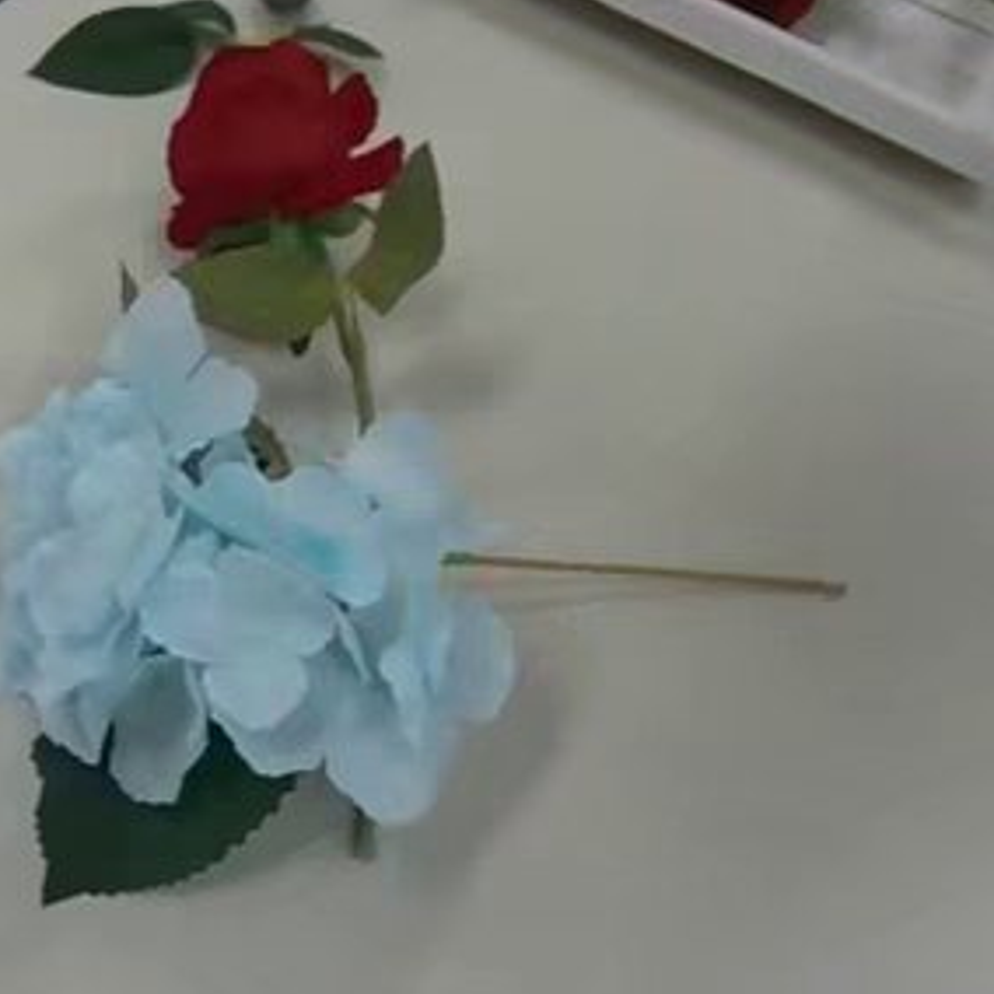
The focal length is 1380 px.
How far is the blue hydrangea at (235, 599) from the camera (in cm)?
37.2
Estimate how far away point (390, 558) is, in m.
0.346
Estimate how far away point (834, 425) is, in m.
0.541
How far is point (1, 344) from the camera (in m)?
0.487
